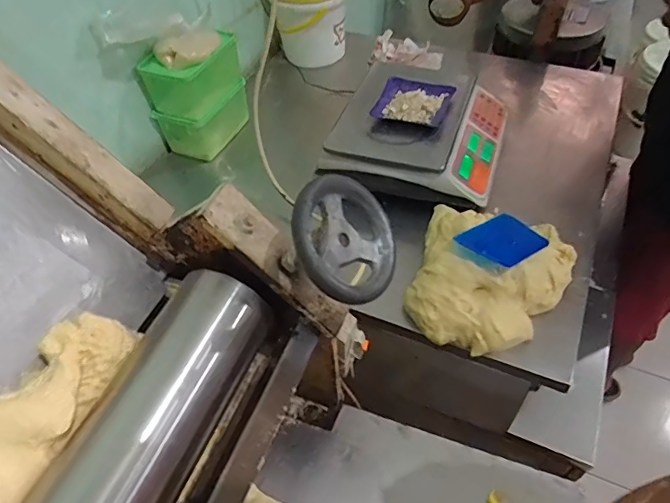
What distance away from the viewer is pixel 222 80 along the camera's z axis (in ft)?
3.36

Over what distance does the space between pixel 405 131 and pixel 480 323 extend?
398 millimetres

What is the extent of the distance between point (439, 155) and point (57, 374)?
669 mm

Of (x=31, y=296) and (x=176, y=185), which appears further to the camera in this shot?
(x=176, y=185)

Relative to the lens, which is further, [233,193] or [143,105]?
[143,105]

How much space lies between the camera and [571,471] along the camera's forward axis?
2.875 ft

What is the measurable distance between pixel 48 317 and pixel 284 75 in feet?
2.85

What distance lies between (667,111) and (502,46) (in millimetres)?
570

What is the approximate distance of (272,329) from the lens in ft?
2.01

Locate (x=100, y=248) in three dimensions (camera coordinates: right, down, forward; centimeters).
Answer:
(-26.8, -0.3, 57.2)

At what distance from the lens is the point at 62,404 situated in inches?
17.49

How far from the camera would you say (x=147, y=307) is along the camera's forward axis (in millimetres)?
594

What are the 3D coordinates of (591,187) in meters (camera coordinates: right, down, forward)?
(0.568, -0.142, 1.067)

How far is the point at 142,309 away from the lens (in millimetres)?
589

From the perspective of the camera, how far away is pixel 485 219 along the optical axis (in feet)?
2.57

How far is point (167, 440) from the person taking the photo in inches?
17.24

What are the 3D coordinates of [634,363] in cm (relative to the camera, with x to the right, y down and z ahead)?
(100.8, 37.5, 161.7)

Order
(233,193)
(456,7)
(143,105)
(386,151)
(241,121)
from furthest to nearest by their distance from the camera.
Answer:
(456,7) → (241,121) → (143,105) → (386,151) → (233,193)

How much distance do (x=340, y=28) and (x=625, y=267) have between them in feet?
2.96

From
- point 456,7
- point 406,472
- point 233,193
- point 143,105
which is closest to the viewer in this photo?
point 233,193

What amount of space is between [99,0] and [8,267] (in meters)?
0.57

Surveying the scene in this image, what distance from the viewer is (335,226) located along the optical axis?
467 millimetres

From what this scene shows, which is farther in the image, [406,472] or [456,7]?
[456,7]
